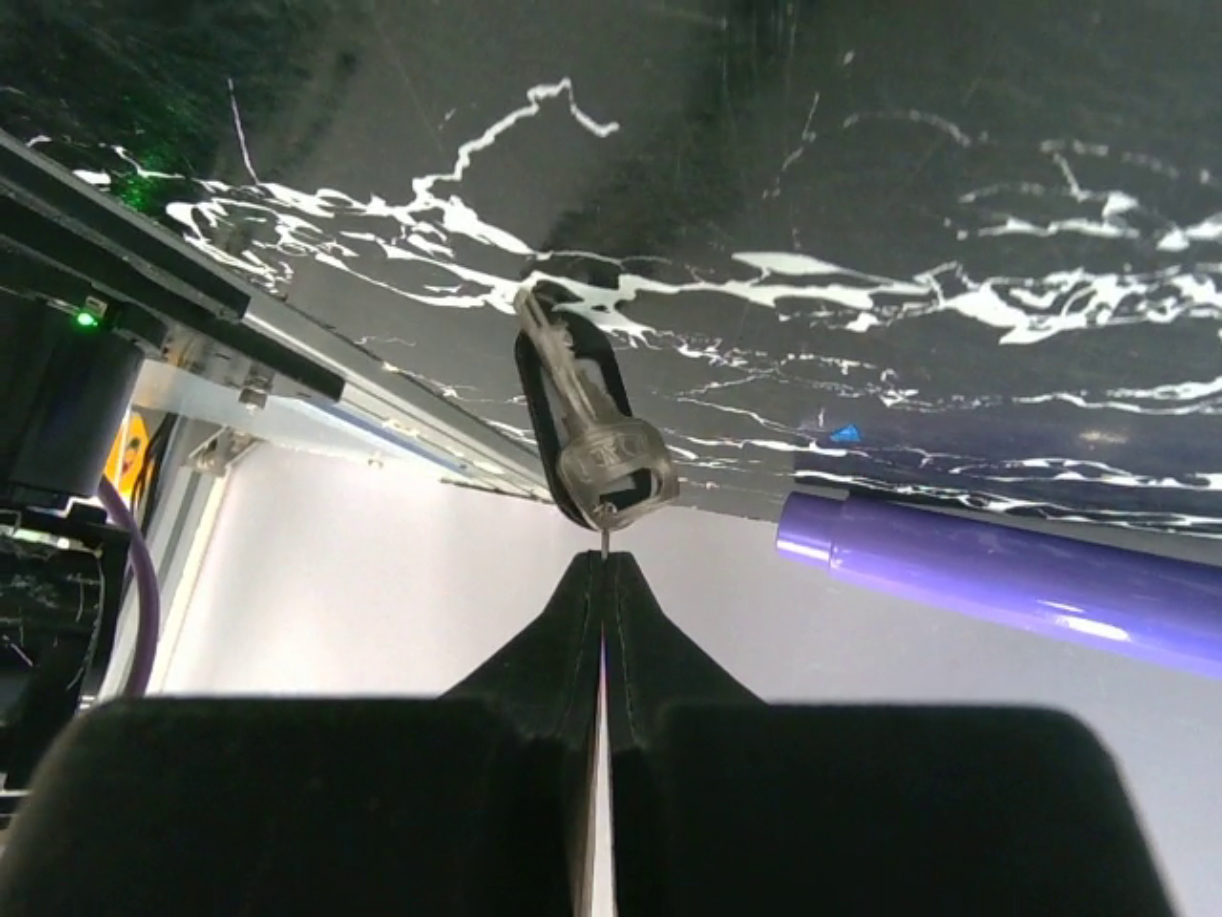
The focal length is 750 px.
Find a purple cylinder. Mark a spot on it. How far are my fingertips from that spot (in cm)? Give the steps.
Where the fingertips would meet: at (604, 566), depth ≈ 14.9 cm
Purple cylinder: at (1131, 602), depth ≈ 22.9 cm
Forward = object depth - fingertip depth = 22.9 - 14.9 = 8.0 cm
Right of the fingertips ≈ 16.2 cm
Down from the fingertips ≈ 2.2 cm
Total distance = √(forward² + right² + down²) = √(8.0² + 16.2² + 2.2²) = 18.2 cm
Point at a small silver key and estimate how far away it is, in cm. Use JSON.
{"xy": [613, 444], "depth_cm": 13.9}
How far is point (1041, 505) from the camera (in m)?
0.23
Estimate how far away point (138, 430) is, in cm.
54.5
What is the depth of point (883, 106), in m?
0.08
